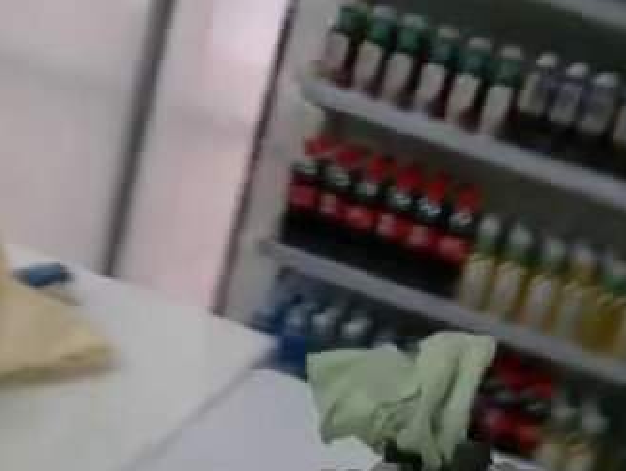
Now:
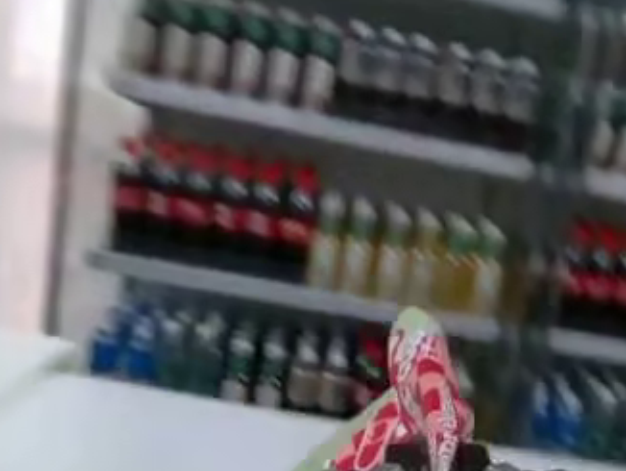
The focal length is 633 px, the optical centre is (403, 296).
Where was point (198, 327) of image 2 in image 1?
[345, 325]
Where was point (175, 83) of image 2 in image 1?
[359, 94]
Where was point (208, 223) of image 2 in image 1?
[369, 229]
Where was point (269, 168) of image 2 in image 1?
[434, 184]
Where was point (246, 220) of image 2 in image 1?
[406, 230]
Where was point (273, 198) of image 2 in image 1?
[434, 214]
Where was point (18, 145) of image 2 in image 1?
[207, 135]
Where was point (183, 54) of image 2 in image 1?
[371, 69]
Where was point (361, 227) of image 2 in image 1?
[515, 254]
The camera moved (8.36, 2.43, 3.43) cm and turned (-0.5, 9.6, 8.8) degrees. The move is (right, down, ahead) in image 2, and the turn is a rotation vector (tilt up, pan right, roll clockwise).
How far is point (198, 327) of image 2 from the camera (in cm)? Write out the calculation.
Same point in image 1: (345, 325)
Lens distortion: small
With the camera's turn undone = (345, 325) rotated by (0.5, -9.6, -8.8) degrees = (241, 337)
Parallax in x = 241 - 198 = 43 px
Pixels from centre = 241 - 403 = -162 px
Depth = (focal length * move right - pixels from centre * move ahead) / parallax = (633 * 8.36 - (-162) * 3.43) / 43 = (5291.88 - (-555.66)) / 43 = 5847.54 / 43 = 136.0 cm
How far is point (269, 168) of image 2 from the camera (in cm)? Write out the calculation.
Same point in image 1: (434, 184)
Lens distortion: small
With the camera's turn undone = (434, 184) rotated by (0.5, -9.6, -8.8) degrees = (310, 182)
Parallax in x = 310 - 269 = 41 px
Pixels from centre = 310 - 403 = -93 px
Depth = (focal length * move right - pixels from centre * move ahead) / parallax = (633 * 8.36 - (-93) * 3.43) / 41 = (5291.88 - (-318.99)) / 41 = 5610.87 / 41 = 136.9 cm
